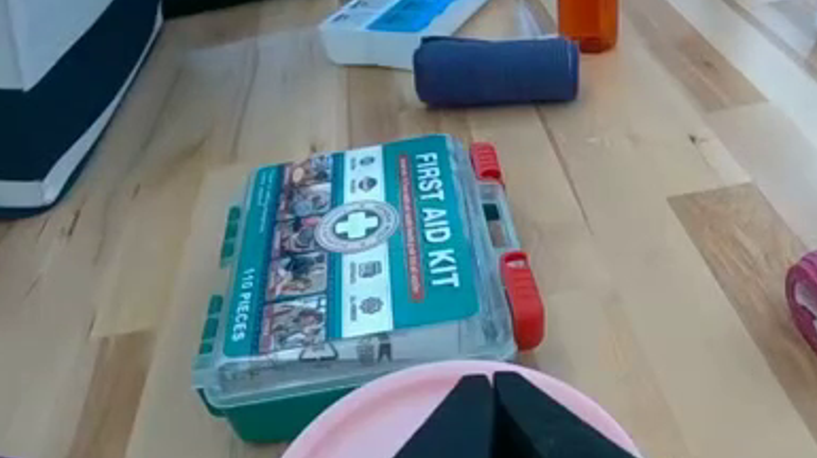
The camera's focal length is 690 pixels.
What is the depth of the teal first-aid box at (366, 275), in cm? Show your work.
Actual span ≈ 14.1 cm
Edges: (204, 325), (513, 230)
Span in the image = sqrt((513 - 204)^2 + (325 - 230)^2) = 323 px
Distance from the camera = focal length * actual span / span in the image = 690 * 14.1 / 323 = 30.1 cm
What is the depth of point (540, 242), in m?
0.363
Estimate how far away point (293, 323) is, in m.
0.273
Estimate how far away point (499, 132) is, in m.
0.450
